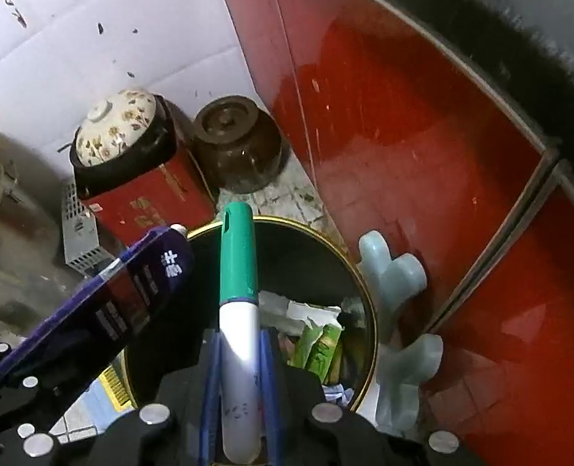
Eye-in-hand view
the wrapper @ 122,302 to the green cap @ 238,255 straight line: 77 mm
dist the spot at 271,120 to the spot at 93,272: 609 mm
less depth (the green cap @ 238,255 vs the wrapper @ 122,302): the green cap
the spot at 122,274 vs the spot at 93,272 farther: the spot at 93,272
